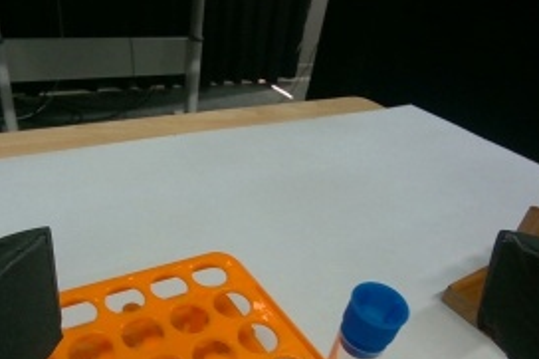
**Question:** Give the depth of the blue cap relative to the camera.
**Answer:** 11.8 cm

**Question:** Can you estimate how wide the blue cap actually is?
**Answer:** 1.5 cm

